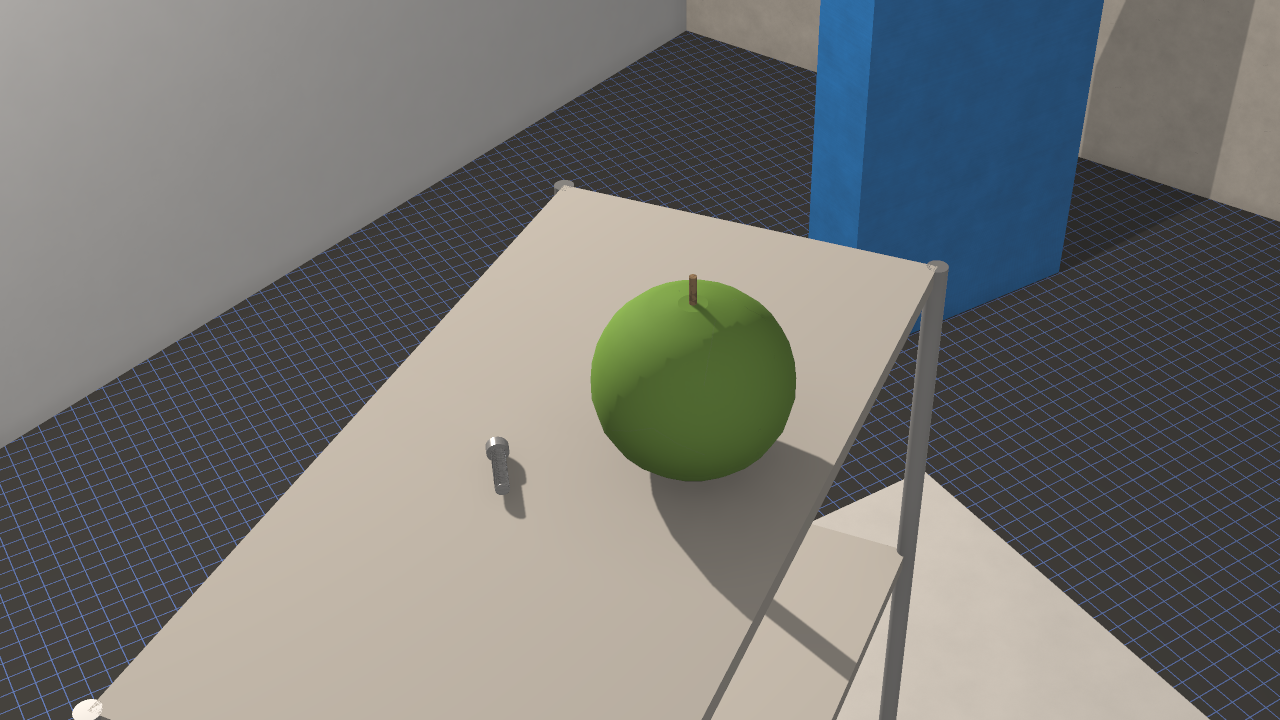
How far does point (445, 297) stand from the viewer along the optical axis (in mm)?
3186

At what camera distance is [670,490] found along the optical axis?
1.703 ft

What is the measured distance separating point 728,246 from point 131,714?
29.3 centimetres

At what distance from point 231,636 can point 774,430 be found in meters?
0.176

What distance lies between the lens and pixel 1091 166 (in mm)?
3529

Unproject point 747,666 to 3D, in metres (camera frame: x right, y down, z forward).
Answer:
(0.044, 0.127, 0.659)

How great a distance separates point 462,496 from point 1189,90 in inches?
122.18

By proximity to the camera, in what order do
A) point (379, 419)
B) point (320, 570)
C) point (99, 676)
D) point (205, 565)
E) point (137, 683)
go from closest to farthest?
point (137, 683) < point (320, 570) < point (379, 419) < point (99, 676) < point (205, 565)

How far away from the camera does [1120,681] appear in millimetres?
1250

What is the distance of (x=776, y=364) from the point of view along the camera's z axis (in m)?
0.495

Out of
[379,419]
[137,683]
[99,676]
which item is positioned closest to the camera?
[137,683]

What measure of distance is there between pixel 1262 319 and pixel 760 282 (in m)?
2.712

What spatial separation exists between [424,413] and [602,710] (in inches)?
5.80

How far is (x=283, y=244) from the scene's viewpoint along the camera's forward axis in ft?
10.582

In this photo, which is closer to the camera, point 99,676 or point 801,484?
point 801,484

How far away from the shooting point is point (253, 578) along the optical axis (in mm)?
492

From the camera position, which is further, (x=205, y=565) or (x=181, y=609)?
(x=205, y=565)

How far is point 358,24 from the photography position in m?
3.167

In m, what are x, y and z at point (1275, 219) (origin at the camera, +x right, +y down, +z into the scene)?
(1.331, -0.294, 3.341)

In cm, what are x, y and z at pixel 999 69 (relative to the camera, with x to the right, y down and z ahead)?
(62.9, -50.8, 279.2)

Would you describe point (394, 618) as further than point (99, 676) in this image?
No

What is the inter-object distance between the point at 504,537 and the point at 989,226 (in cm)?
261.7

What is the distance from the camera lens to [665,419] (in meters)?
0.486
